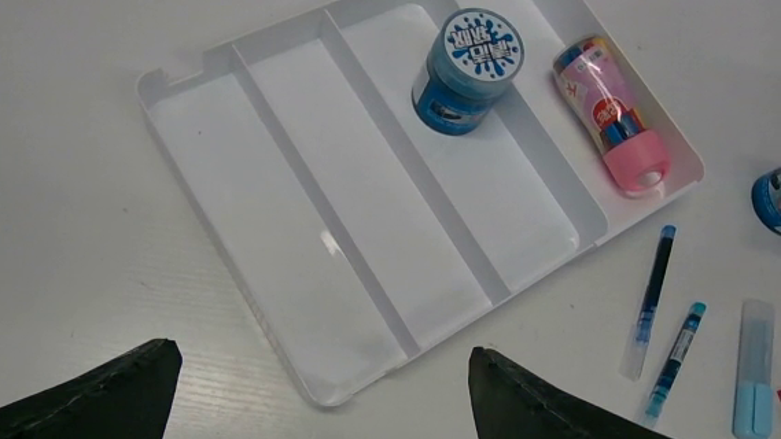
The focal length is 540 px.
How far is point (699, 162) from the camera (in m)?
0.433
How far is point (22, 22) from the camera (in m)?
0.400
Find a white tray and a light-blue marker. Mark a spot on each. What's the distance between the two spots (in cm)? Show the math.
White tray: at (371, 232), depth ≈ 40.7 cm
Light-blue marker: at (688, 331), depth ≈ 43.3 cm
Gap across the image ≈ 27.0 cm
Depth gap = 43.3 − 40.7 = 2.6 cm
Straight-line distance = √(gap across the image² + depth gap²) = √(27.0² + 2.6²) = 27.1 cm
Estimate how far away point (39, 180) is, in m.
0.373
